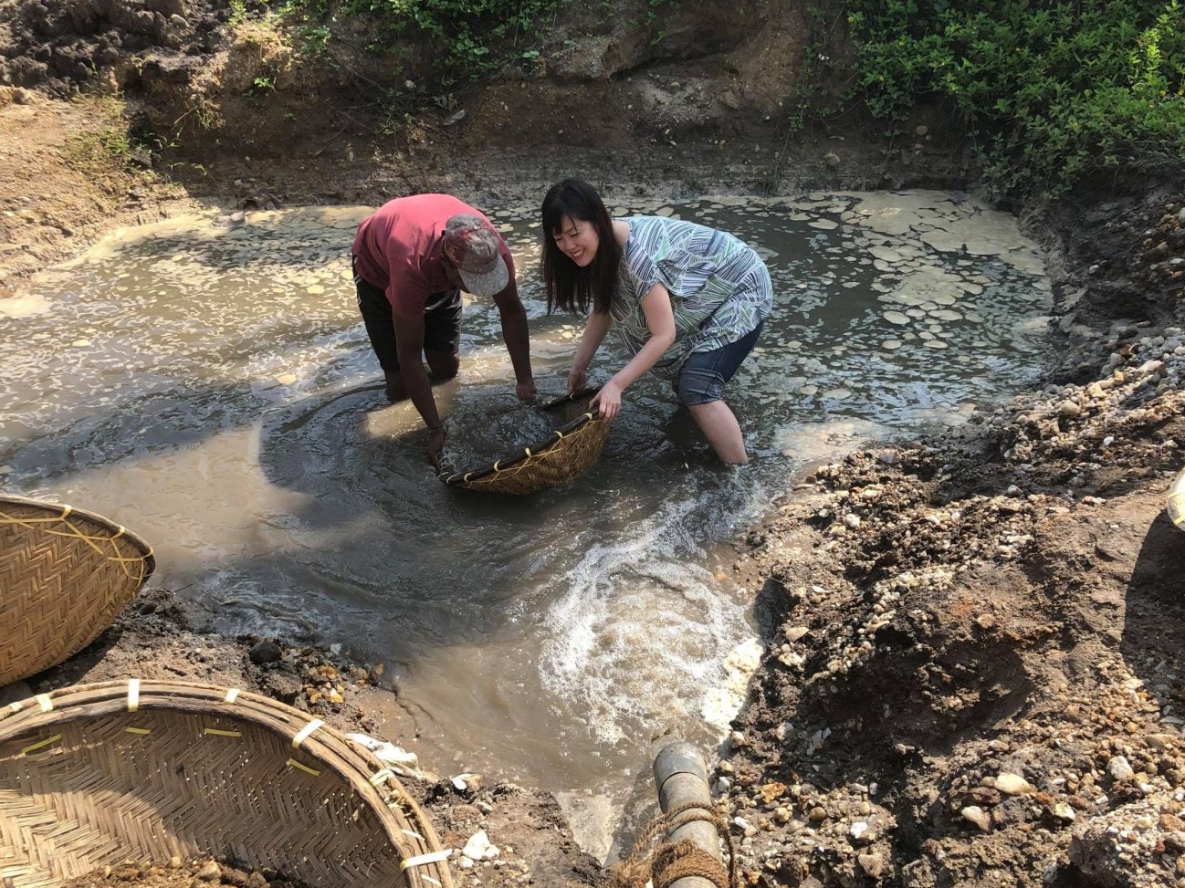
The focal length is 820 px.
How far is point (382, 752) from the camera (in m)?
2.543
